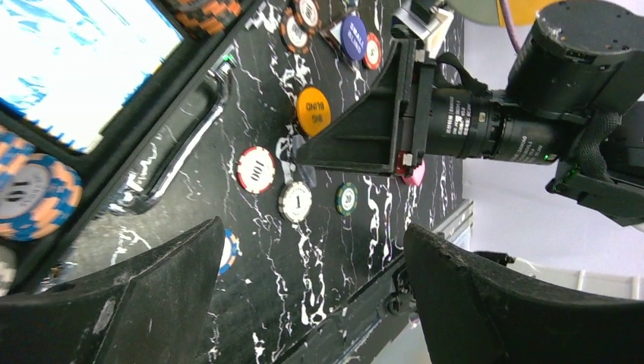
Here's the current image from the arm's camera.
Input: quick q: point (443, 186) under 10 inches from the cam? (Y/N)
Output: N
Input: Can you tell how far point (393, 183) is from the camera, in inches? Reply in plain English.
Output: Point (393, 183) has a depth from the camera of 18.9 inches.
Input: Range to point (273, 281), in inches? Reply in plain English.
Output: The range from the camera to point (273, 281) is 12.4 inches.
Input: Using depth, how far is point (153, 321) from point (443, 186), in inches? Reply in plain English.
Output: From point (153, 321) to point (443, 186) it is 25.0 inches.
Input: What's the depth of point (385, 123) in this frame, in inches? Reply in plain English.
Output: Relative to the camera, point (385, 123) sits at a depth of 10.0 inches.
